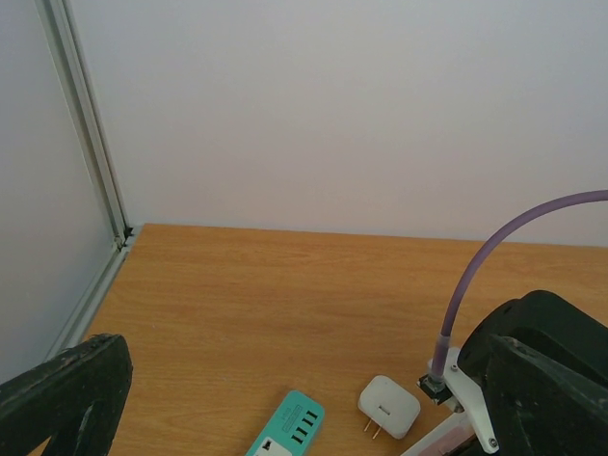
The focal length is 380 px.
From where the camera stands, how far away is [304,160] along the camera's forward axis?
633 mm

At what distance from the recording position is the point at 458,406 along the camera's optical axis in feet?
0.991

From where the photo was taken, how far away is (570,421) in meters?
0.064

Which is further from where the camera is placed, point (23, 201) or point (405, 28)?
point (405, 28)

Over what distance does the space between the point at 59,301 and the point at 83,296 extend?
4.8 cm

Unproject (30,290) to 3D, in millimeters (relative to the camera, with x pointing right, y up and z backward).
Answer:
(-351, -80, -478)

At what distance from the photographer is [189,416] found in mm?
441

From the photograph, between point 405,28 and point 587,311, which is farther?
point 587,311

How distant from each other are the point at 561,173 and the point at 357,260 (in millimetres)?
382

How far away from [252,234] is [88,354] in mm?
629

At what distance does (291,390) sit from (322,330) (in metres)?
0.122

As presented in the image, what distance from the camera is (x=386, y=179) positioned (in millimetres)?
656

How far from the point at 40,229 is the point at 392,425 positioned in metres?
0.506

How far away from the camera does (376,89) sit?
1.829 feet

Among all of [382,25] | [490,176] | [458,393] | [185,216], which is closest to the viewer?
[458,393]

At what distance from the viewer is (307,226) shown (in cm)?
72.0

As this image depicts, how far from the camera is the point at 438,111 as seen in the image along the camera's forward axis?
579mm

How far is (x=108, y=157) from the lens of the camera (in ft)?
2.049

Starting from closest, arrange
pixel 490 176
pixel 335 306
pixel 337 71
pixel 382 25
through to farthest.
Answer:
pixel 382 25, pixel 337 71, pixel 335 306, pixel 490 176

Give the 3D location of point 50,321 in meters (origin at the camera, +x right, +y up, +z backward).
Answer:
(-0.356, -0.131, -0.524)

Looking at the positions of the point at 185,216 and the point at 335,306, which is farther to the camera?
the point at 185,216

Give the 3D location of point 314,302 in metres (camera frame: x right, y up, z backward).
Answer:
(0.016, -0.116, -0.590)

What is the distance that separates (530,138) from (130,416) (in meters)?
0.698
